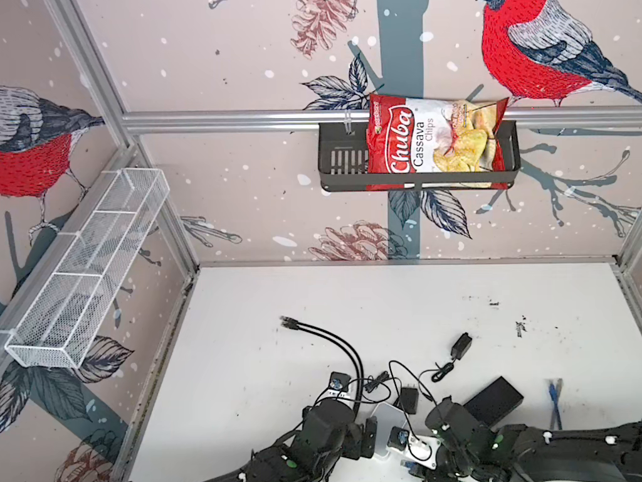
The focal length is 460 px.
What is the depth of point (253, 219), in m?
1.190
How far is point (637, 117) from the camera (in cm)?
95.9
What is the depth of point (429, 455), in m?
0.763
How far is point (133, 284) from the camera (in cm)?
103.3
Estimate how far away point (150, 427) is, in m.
0.958
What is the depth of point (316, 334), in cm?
109.7
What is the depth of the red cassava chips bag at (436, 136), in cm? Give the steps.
Physical span ≈ 13.9 cm
Edges: (436, 173), (437, 98)
Span in pixels = √((437 - 436)² + (173 - 98)²) = 75 px
Depth = focal length · physical span / span in pixels = 460 · 13.9 / 75 = 85.3 cm
